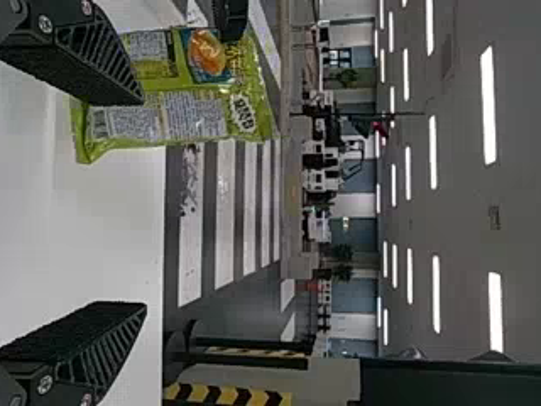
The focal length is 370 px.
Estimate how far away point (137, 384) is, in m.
0.611
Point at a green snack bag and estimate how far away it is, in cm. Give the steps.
Pixel: (198, 75)
Opposite edges: (161, 30), (175, 144)
Apparent size = √((175 - 161)² + (144 - 30)²) = 115 px
Physical size ≈ 13.3 cm
Depth = focal length × physical size / apparent size = 370 × 13.3 / 115 = 42.8 cm
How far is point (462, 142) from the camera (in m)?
4.902
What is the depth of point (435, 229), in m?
6.291
